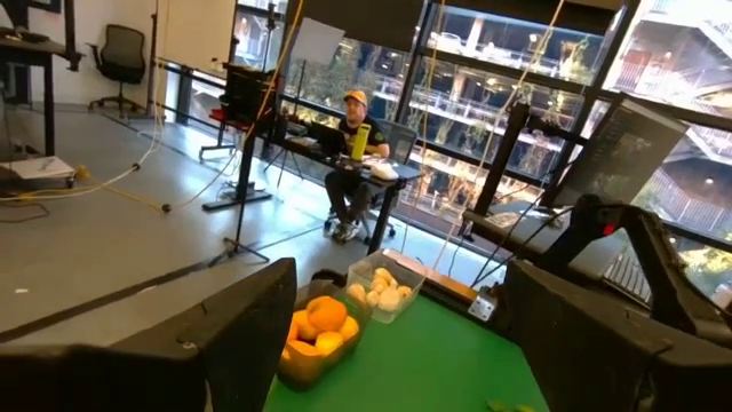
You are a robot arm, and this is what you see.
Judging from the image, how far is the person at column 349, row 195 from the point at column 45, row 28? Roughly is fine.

Straight line: 308 centimetres.

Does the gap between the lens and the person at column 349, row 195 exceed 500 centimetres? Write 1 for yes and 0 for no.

0

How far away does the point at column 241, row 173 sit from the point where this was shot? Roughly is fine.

Looks like 287 centimetres.

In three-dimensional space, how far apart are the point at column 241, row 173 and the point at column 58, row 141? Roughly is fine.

Roughly 193 centimetres.

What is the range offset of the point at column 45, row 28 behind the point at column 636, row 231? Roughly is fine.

The gap is 260 centimetres.

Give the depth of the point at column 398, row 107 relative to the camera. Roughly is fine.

Its depth is about 349 centimetres.

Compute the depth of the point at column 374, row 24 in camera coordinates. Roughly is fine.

The depth is 339 centimetres.

